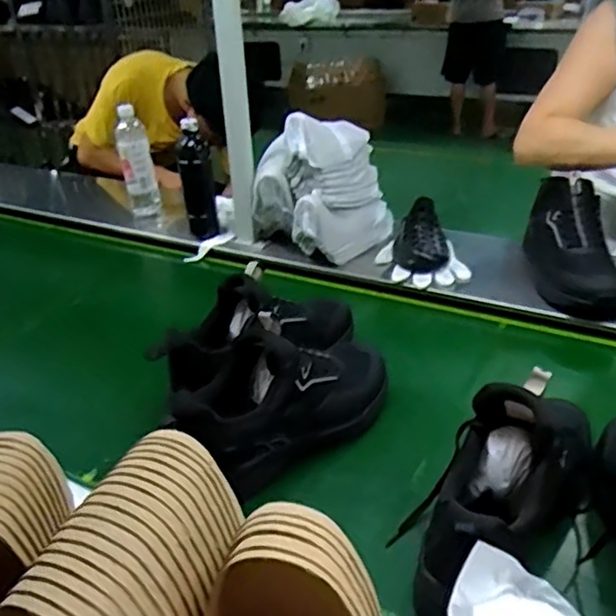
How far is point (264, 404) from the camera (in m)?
0.655
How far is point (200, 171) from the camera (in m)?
1.202
